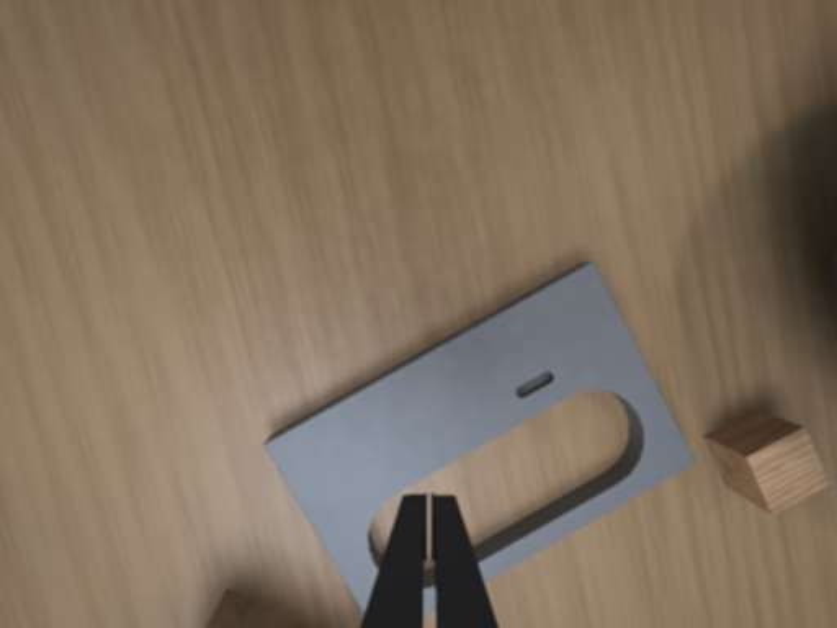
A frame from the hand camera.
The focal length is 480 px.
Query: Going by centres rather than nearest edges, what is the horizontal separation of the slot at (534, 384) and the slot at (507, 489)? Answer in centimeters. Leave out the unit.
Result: 5
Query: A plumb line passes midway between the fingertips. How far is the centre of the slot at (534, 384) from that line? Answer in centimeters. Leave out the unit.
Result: 5
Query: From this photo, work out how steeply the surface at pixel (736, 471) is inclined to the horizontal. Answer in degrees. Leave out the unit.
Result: 90
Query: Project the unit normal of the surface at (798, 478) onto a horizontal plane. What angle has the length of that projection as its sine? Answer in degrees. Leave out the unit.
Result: 0
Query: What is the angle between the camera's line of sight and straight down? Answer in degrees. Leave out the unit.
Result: 5
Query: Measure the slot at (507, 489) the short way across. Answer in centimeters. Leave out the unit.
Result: 5
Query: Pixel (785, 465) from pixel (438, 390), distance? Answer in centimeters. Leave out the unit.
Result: 15
